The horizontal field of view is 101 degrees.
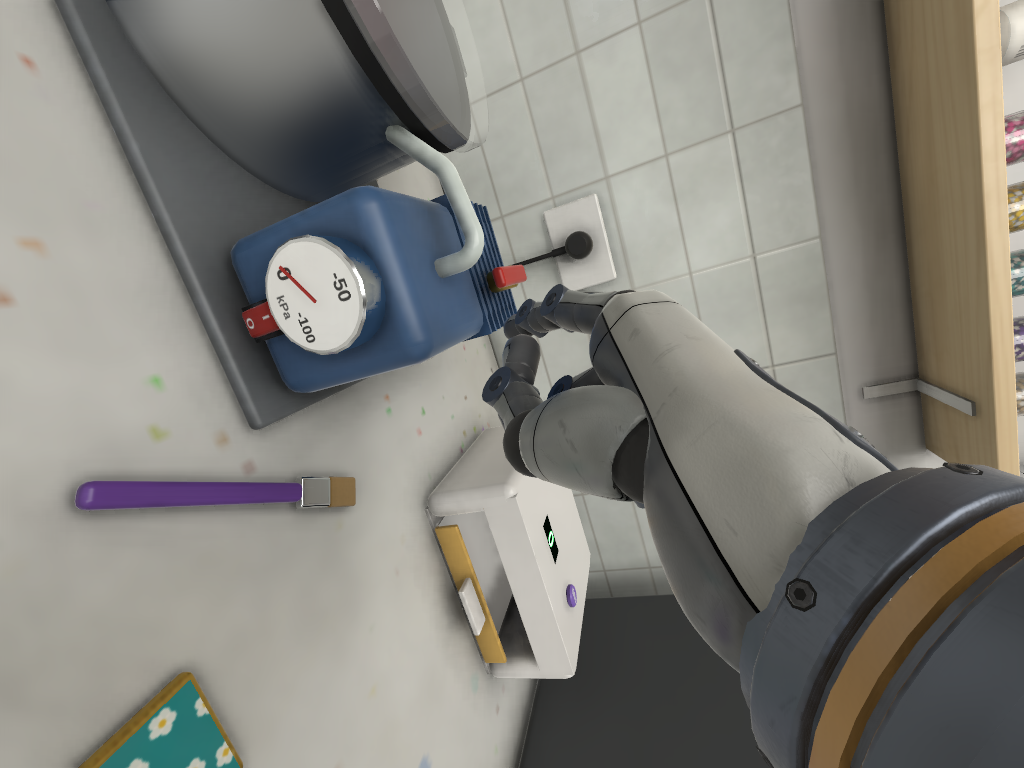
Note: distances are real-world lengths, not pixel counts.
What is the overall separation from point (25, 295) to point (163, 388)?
0.199ft

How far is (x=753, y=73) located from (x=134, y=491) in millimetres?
669

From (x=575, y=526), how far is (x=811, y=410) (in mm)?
485

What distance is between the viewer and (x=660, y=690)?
1.556 ft

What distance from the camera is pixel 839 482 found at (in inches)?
2.65

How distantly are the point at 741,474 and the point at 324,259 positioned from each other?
20.1cm

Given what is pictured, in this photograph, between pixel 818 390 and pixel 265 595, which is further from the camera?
pixel 818 390

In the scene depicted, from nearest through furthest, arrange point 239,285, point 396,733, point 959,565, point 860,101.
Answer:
point 959,565
point 239,285
point 396,733
point 860,101

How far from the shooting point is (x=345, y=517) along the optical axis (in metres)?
0.307

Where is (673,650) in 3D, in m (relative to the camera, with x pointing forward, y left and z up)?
(0.516, -0.198, -0.326)

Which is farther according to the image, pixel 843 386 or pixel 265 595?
pixel 843 386

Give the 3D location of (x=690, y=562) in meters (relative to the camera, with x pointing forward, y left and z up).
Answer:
(0.075, -0.032, -0.032)

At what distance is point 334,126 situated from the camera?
256mm

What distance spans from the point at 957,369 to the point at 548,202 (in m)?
0.507

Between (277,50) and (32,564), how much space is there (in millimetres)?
257

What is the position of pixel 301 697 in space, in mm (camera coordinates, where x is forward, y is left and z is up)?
(246, 123, -183)

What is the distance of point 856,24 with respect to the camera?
452 mm

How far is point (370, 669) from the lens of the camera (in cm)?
29.9

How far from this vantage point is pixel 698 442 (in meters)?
0.080

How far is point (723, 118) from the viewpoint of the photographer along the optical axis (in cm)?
50.3

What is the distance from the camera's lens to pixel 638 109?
0.522 meters

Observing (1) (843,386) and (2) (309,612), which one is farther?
(1) (843,386)

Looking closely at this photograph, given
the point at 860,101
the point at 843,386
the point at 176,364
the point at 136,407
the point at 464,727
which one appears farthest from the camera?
the point at 843,386
